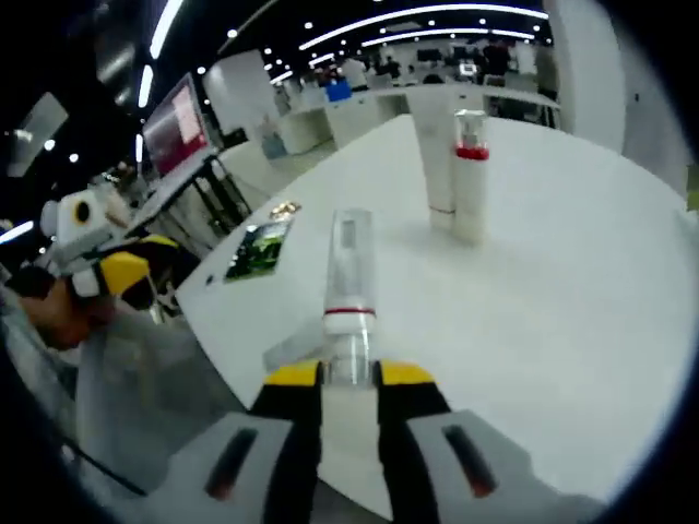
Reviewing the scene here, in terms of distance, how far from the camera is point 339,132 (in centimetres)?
266.0

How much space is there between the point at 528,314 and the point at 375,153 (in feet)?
1.846

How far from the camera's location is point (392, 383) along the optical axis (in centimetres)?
8.3

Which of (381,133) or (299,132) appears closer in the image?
(381,133)

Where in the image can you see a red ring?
(350, 310)

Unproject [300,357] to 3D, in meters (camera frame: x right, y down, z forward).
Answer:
(-0.053, 0.106, 0.229)

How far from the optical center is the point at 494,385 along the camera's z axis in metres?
0.151

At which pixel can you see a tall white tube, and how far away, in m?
(437,153), 0.231 m

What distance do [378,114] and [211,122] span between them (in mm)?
3613

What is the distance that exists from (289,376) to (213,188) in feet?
2.515

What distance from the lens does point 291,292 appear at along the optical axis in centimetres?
30.5

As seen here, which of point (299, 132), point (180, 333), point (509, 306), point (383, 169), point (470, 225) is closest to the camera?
point (509, 306)

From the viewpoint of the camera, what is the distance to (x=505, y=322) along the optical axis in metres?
0.188

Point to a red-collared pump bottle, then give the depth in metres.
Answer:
[470,164], 0.201 metres

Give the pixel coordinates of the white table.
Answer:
(568, 284)

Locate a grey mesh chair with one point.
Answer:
(142, 393)

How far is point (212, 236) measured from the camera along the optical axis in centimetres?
159.7

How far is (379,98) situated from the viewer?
2125 millimetres

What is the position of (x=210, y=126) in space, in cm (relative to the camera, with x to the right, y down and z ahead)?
(-288.2, -277.3, 347.1)

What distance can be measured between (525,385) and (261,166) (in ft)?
7.205

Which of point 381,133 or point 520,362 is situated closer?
point 520,362

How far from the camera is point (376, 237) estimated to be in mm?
335
